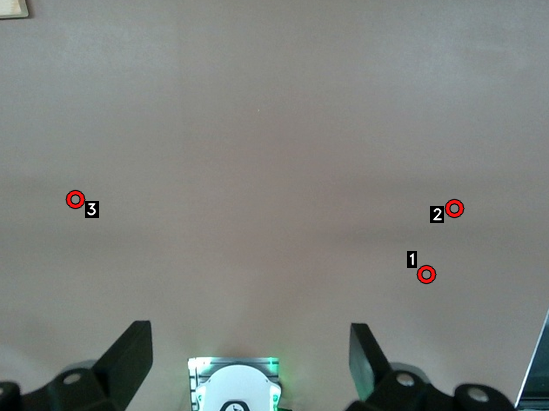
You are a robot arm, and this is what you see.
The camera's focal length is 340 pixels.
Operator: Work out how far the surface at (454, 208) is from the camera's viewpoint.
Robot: Approximately 62.6 centimeters.
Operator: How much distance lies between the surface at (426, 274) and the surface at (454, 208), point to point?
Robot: Approximately 14.4 centimeters.
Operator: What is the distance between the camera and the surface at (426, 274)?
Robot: Approximately 66.9 centimeters.
